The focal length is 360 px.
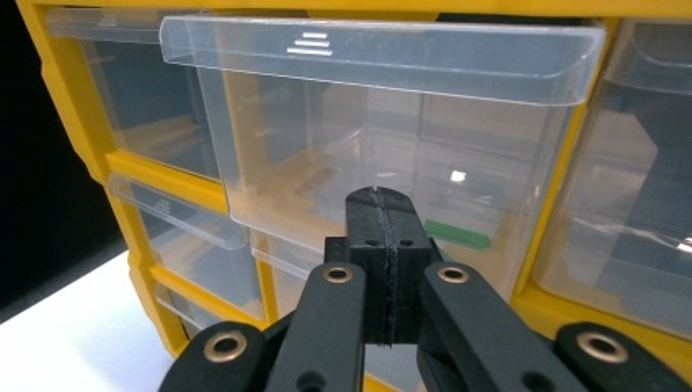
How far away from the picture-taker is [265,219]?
0.535ft

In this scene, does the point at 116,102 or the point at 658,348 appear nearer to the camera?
the point at 658,348

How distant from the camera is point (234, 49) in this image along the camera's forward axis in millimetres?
91

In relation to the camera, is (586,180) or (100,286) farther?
(100,286)

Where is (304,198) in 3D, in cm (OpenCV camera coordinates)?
(-1.9, 0.1, 17.0)

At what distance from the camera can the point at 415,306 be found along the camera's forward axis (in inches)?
3.33

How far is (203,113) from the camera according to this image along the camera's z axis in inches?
6.74

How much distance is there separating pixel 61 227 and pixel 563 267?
1.458 meters

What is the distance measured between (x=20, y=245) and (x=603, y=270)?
144.8 cm

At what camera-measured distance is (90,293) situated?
0.408 metres

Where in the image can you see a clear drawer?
(382, 139)

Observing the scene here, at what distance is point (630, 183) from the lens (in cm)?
9.1

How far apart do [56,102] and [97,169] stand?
1.73 inches

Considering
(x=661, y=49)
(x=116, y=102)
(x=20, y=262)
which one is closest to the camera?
(x=661, y=49)

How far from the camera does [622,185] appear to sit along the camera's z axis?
92 millimetres

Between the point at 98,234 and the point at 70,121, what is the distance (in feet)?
4.300

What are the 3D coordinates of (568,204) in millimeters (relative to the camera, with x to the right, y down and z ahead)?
(64, 3, 101)

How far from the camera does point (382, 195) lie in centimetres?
12.7
